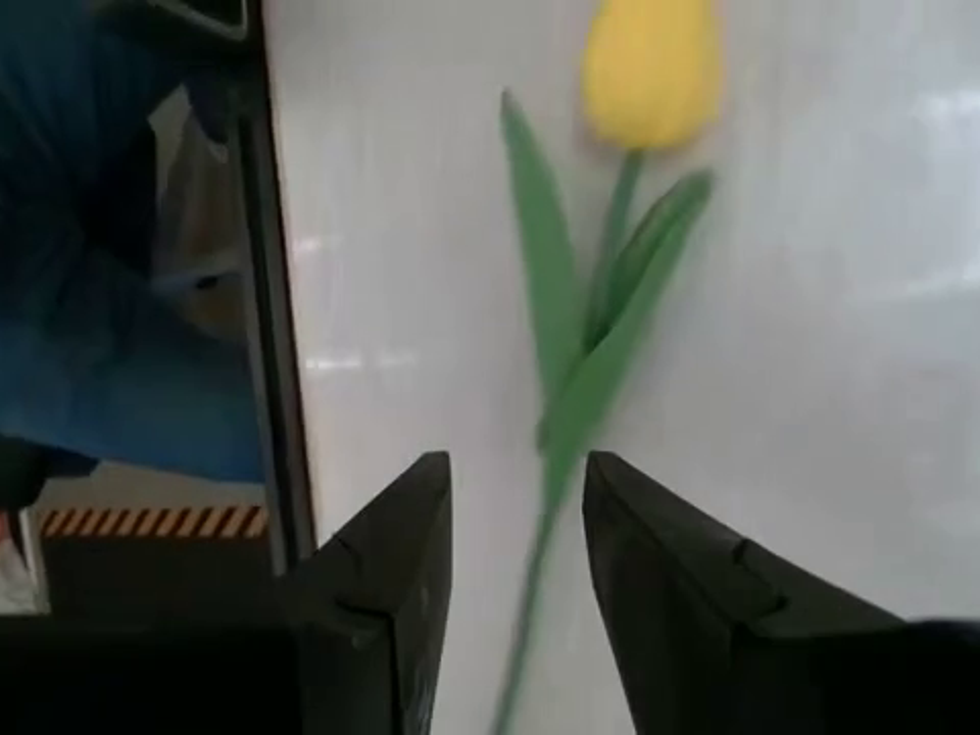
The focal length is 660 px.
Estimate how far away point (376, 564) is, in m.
0.07
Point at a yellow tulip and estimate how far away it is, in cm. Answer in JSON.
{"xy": [650, 78], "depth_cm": 15.9}
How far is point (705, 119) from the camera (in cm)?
16.6
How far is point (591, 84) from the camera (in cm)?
16.8
